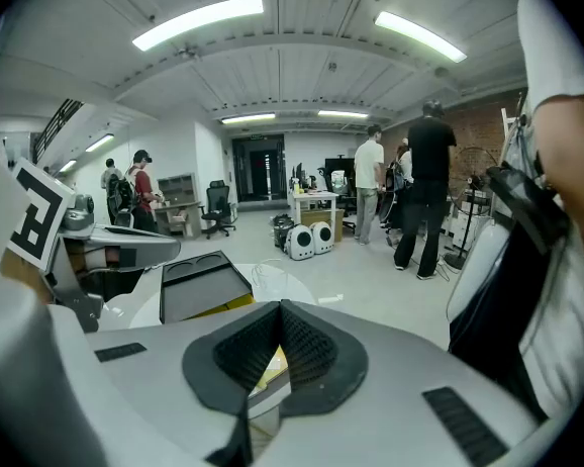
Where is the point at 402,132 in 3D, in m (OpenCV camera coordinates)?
(2.970, -2.579, 3.086)

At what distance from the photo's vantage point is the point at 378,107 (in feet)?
9.56

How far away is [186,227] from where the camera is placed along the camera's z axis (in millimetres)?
2561

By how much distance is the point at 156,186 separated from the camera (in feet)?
8.07

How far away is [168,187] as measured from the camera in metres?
2.46

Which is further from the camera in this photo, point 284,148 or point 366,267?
point 284,148

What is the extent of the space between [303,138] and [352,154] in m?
1.69

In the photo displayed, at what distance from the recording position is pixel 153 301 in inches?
13.16

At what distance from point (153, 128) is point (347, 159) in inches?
203.23

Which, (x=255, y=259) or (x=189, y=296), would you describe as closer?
(x=189, y=296)

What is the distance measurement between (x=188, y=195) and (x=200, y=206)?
353 millimetres

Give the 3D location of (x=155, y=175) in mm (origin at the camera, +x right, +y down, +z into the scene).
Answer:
(-2899, -1208, 2393)

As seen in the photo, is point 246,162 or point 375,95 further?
point 246,162

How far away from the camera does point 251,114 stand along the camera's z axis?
2661mm

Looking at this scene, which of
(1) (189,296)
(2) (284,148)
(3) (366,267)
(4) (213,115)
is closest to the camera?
(1) (189,296)

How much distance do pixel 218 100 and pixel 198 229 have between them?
2.80 meters

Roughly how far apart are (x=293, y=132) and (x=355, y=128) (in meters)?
2.02

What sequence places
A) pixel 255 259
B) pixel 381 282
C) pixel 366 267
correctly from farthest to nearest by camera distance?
pixel 255 259, pixel 366 267, pixel 381 282

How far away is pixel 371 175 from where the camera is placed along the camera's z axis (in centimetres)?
180.0

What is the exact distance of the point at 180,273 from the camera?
1.182ft

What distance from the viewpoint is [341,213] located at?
2.17 metres

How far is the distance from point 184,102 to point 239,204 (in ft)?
10.82

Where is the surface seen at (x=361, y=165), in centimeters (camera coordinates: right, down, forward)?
(94.0, -90.1, 185.4)
